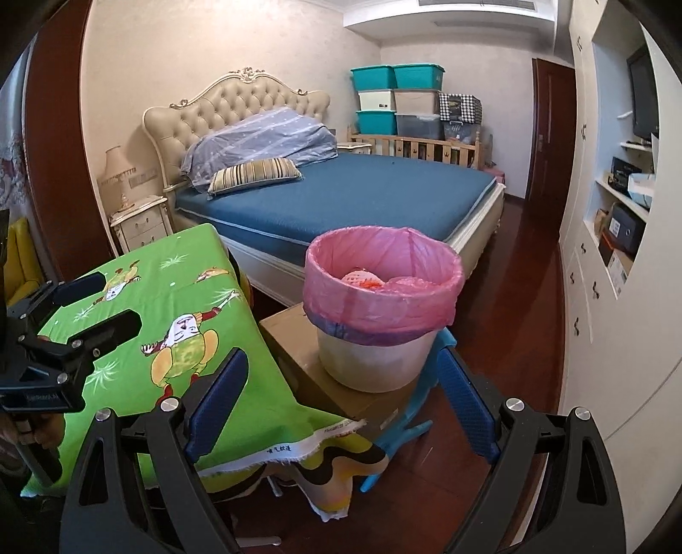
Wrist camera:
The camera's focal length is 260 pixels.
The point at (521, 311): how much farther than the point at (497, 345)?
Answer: ~6.9 in
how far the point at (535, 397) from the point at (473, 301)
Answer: ~26.9 in
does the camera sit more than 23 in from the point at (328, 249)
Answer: no
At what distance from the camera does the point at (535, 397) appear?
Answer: ~32.5 in
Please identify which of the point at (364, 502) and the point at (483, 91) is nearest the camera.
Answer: the point at (364, 502)
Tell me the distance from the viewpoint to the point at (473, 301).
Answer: ~54.6 in
